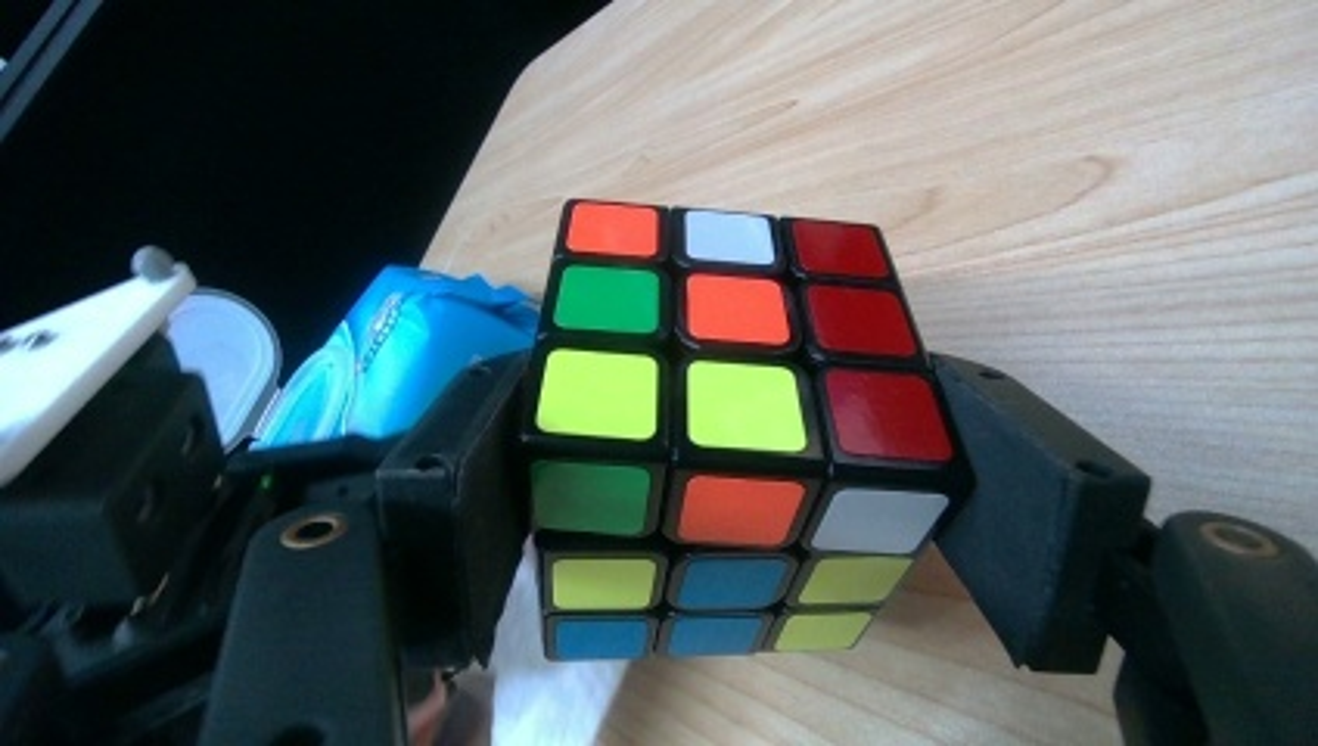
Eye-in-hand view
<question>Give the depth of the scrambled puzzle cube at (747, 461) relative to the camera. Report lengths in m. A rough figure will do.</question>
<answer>Approx. 0.08 m</answer>
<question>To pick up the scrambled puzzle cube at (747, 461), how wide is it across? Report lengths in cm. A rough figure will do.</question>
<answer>Approx. 5 cm</answer>
